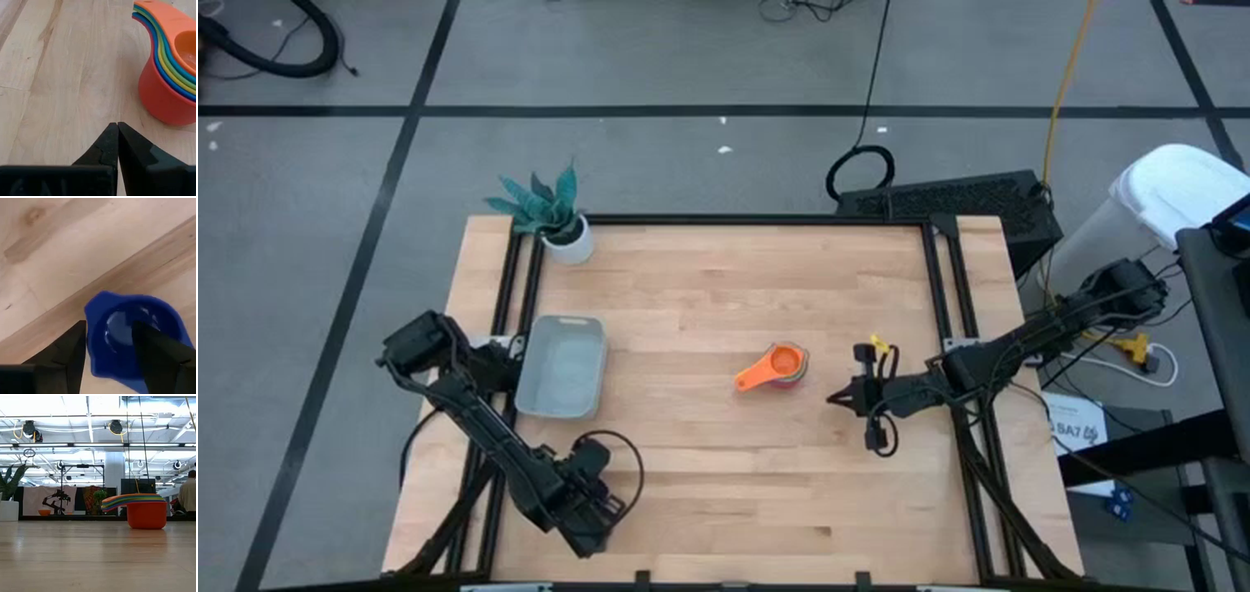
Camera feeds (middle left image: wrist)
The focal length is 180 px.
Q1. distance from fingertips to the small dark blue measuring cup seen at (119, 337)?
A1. 0.8cm

